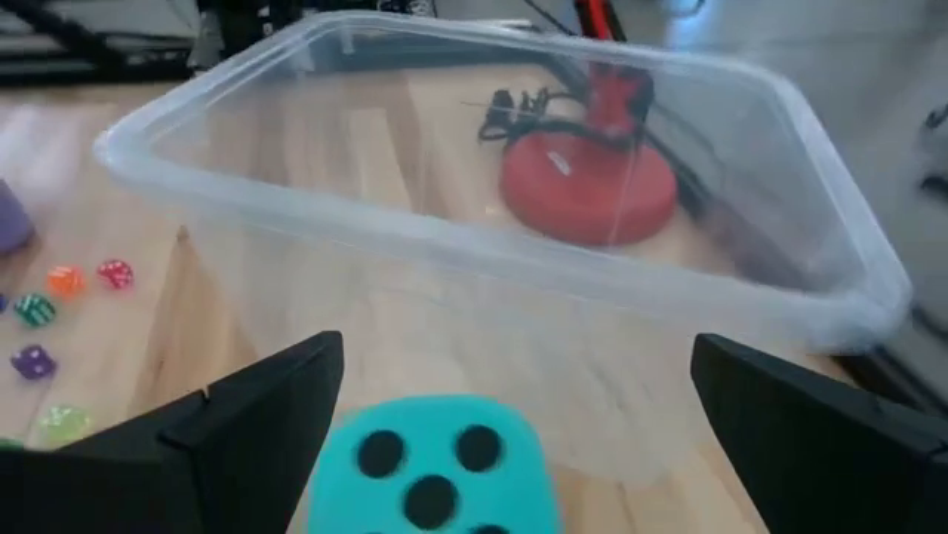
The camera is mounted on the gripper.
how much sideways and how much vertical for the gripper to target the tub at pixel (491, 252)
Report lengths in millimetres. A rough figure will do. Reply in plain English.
Aligning the claw with the tub at pixel (491, 252) in the gripper's frame takes 6 mm to the left and 14 mm up.
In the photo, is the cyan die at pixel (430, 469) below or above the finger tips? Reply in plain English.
The cyan die at pixel (430, 469) appears below the finger tips in the photo.
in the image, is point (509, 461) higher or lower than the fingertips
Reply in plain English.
Point (509, 461) is lower in the image.
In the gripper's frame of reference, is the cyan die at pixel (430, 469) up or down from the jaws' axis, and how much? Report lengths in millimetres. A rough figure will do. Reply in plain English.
The gripper's vertical error to the cyan die at pixel (430, 469), expressed in its own frame, is 59 mm down.
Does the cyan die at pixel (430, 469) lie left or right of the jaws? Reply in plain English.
Horizontally, the cyan die at pixel (430, 469) is offset from the gripper to the left.
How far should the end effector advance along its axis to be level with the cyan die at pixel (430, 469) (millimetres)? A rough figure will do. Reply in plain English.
The forward distance from the fingertips along the gripper's pointing direction to the cyan die at pixel (430, 469) is 27 mm.
